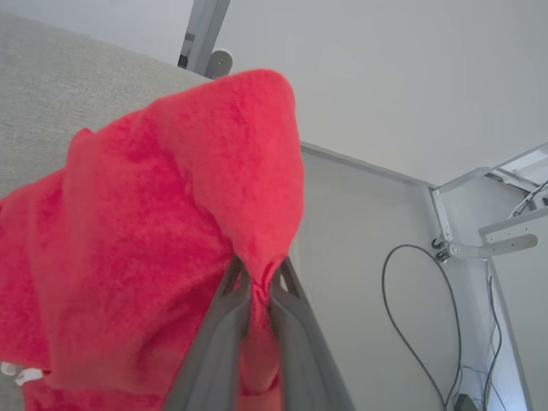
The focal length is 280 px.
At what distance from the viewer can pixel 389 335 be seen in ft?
2.102

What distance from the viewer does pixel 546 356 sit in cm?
52.2

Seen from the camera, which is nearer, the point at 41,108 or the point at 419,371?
the point at 41,108

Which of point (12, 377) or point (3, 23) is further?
point (3, 23)

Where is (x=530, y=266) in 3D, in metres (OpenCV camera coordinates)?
(0.480, 0.115, 0.545)

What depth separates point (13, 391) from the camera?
0.153 metres

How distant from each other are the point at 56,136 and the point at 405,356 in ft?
2.437

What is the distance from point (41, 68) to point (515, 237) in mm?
782

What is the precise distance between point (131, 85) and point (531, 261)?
0.720 m

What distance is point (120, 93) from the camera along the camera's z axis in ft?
0.892

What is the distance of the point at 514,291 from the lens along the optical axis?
0.561 m

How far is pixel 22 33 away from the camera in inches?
9.66

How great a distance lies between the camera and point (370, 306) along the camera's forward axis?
65.8 cm

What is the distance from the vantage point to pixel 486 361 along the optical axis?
2.270 ft

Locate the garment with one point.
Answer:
(149, 228)

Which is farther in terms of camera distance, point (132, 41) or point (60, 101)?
point (132, 41)

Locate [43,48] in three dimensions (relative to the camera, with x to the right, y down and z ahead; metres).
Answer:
(-0.221, -0.150, 0.249)

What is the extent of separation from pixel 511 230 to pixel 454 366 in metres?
0.339
